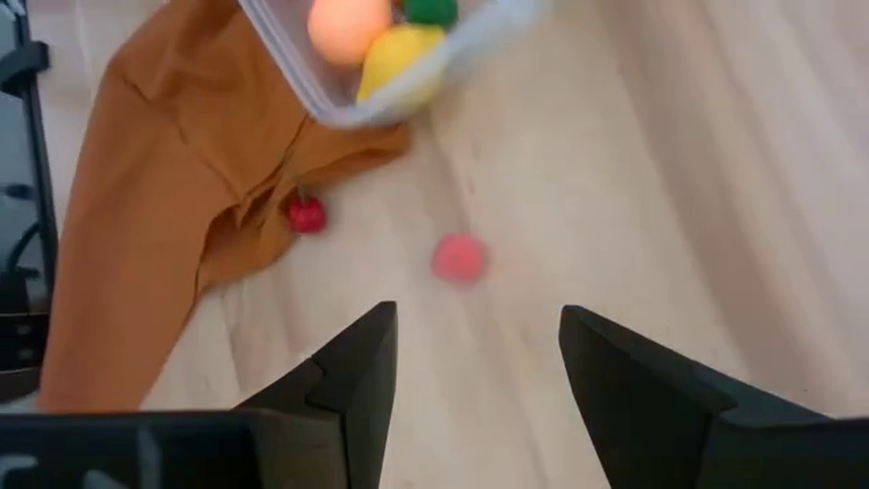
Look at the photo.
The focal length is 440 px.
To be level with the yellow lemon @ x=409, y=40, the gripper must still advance 0.176 meters.
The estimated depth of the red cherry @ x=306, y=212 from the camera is 0.277 meters.
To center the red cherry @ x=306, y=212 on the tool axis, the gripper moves 0.089 meters left and 0.020 meters down.
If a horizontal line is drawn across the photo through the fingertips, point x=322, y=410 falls below it.
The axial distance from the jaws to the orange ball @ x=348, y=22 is 0.187 meters.
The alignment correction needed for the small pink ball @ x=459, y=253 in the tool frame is 0.005 meters right and 0.032 meters down.
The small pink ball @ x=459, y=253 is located 0.136 meters from the end effector's fingertips.
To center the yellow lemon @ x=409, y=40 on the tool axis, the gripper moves 0.023 meters left and 0.078 meters up.
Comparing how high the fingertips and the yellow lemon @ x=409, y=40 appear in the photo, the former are lower.
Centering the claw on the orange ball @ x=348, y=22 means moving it 0.058 meters left and 0.088 meters up.
